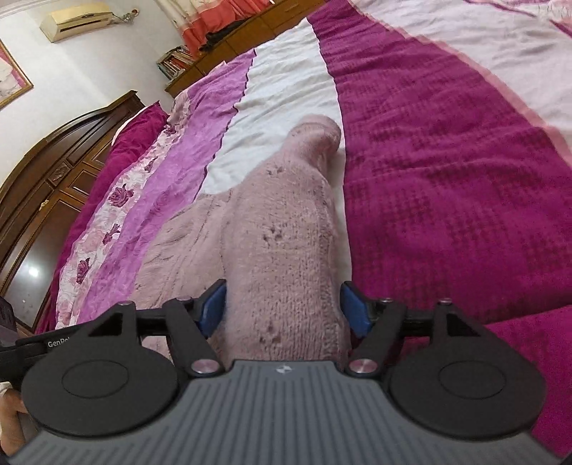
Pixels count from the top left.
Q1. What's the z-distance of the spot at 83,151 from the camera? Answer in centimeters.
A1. About 130.8 cm.

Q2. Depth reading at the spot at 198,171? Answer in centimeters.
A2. About 53.6 cm.

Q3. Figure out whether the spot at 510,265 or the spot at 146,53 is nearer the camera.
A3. The spot at 510,265.

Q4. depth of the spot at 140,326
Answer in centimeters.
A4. About 7.8 cm.

